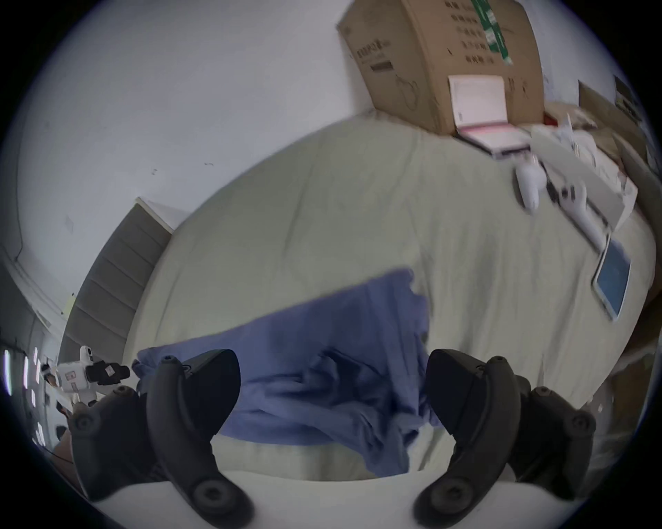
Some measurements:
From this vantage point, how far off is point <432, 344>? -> Approximately 17.8 cm.
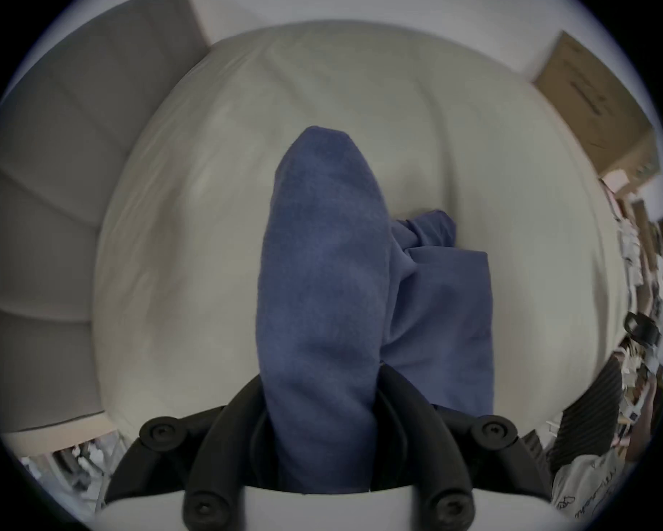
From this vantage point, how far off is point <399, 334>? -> Approximately 16.1 cm.
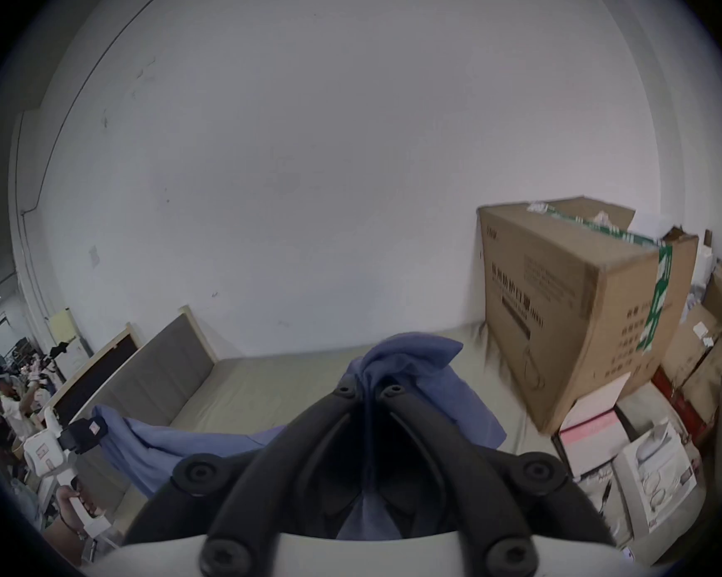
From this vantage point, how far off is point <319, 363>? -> Approximately 102.1 cm.
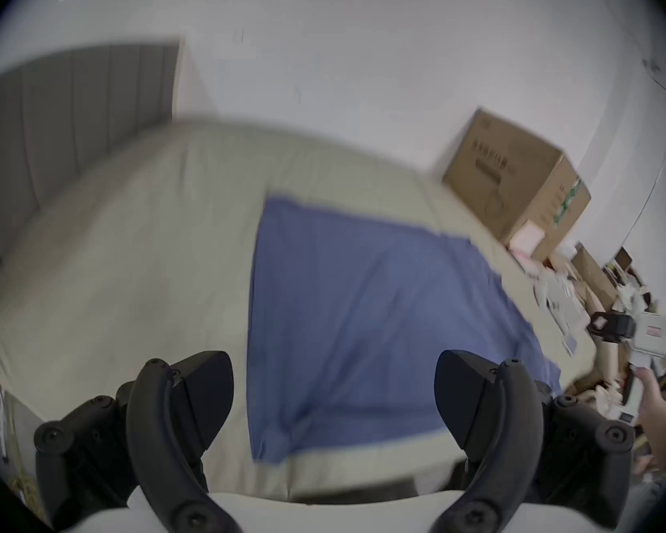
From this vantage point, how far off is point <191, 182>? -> Approximately 42.6 cm.
